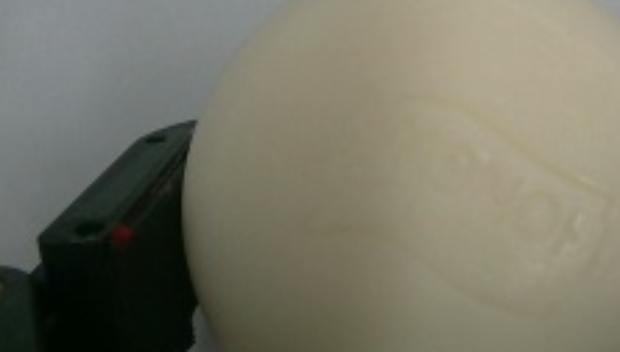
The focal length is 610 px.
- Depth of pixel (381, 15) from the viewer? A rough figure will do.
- 7 centimeters
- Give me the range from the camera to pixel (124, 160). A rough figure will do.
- 9 centimeters
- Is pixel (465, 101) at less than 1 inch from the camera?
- Nope
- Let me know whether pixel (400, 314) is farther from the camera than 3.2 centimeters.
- Yep
